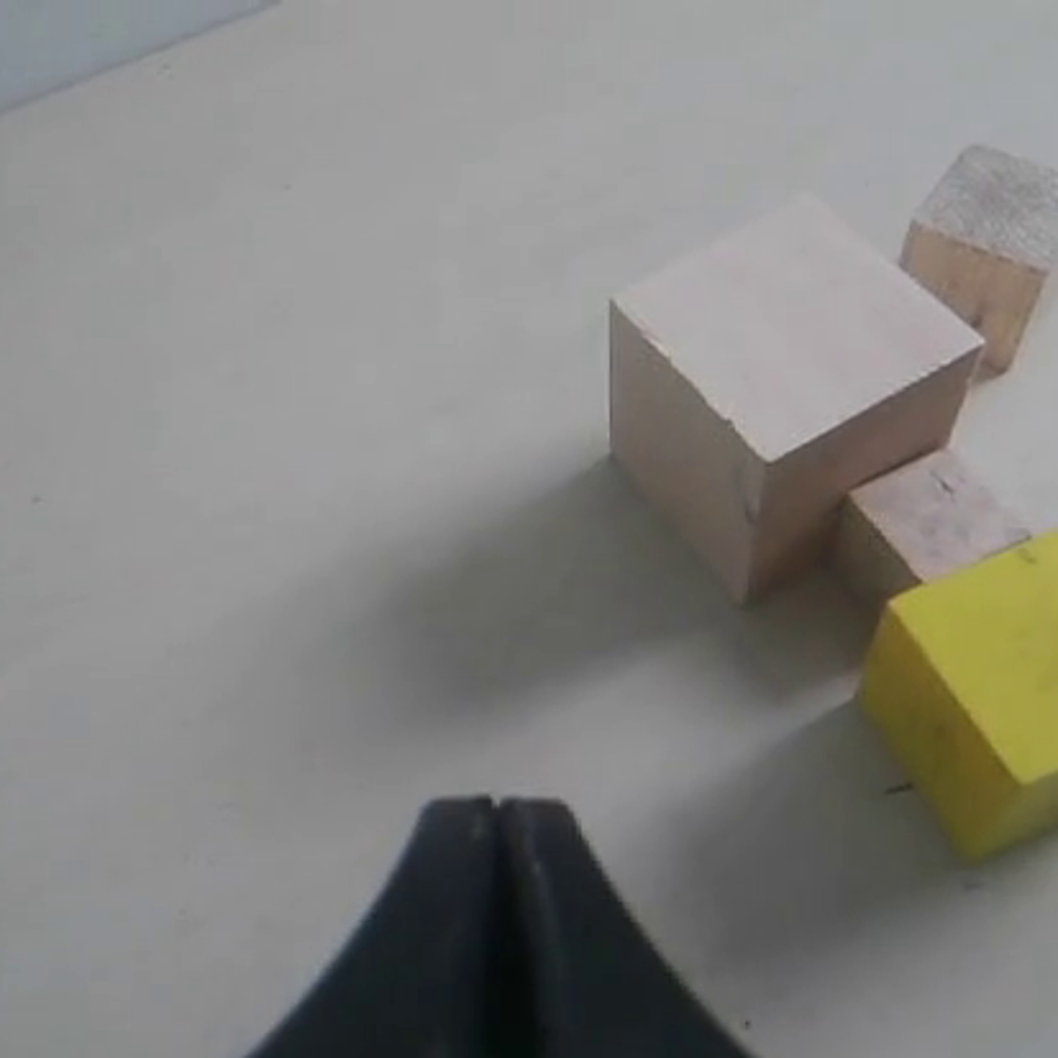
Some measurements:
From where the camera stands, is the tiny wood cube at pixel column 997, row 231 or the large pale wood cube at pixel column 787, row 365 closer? the large pale wood cube
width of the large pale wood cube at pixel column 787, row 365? 107 millimetres
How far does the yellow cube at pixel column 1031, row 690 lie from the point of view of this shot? 330 millimetres
